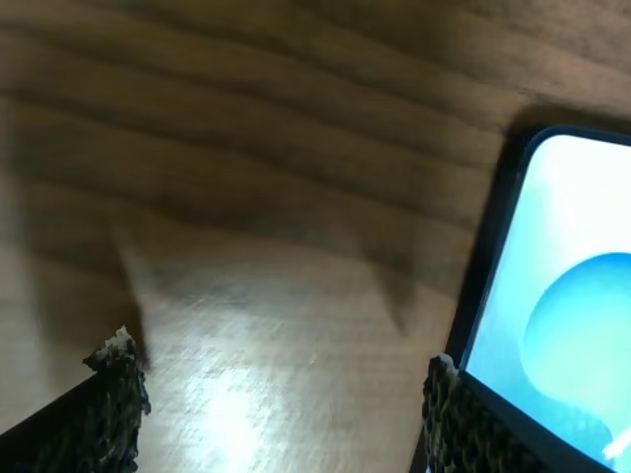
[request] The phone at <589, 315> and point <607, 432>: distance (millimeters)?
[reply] 45 millimeters
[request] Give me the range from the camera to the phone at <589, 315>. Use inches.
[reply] 5 inches
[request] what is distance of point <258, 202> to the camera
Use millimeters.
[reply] 98 millimeters
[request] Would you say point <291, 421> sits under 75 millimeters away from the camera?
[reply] No
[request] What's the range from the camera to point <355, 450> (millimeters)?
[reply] 126 millimeters
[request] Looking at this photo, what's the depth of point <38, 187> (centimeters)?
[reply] 9 centimeters
